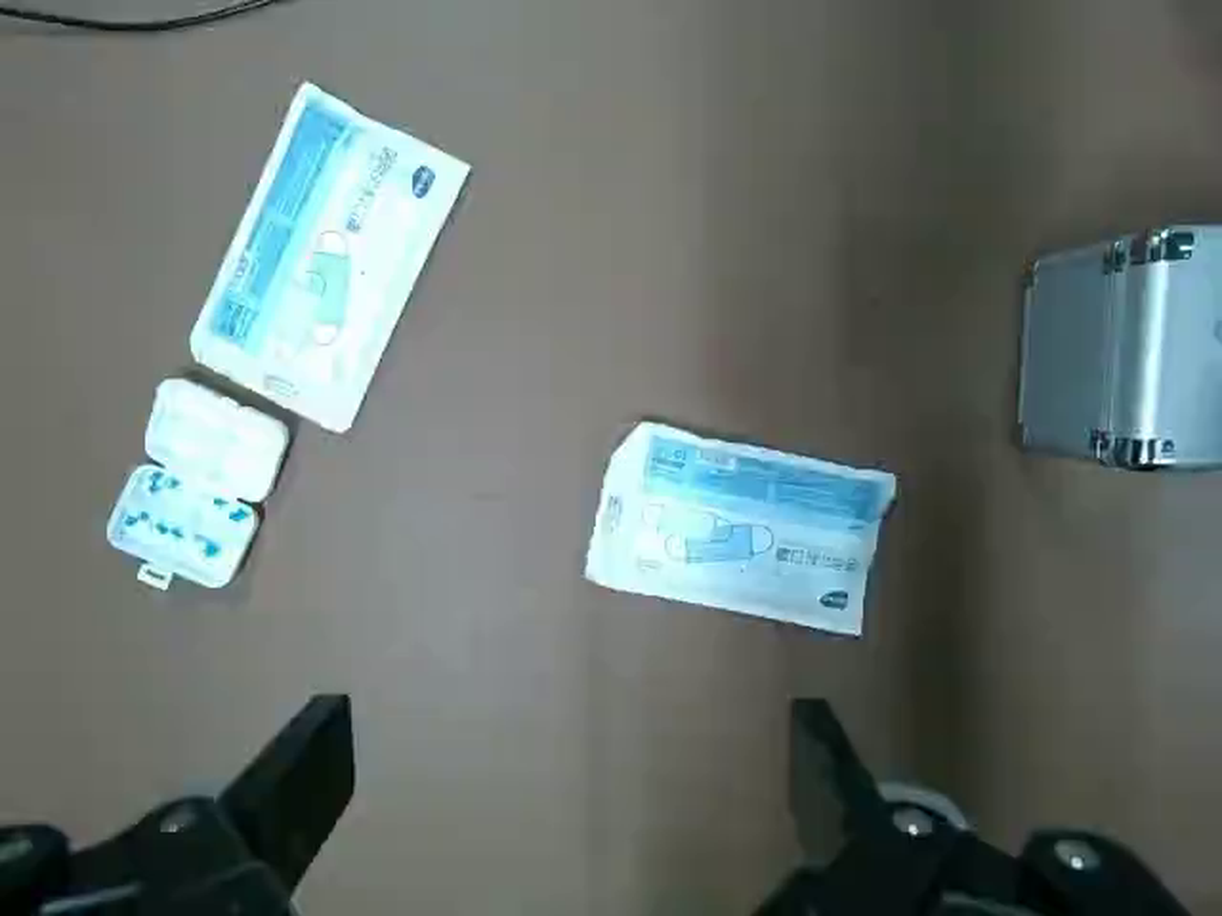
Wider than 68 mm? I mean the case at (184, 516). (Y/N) Y
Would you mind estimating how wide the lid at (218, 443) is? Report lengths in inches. The lid at (218, 443): about 3.1 in.
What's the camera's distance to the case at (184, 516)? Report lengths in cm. The camera is 62.5 cm from the case at (184, 516).
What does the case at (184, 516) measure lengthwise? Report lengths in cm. 17.6 cm.
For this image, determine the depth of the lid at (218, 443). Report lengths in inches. About 24.2 in.
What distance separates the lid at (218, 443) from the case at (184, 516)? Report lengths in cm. Approximately 7.1 cm.
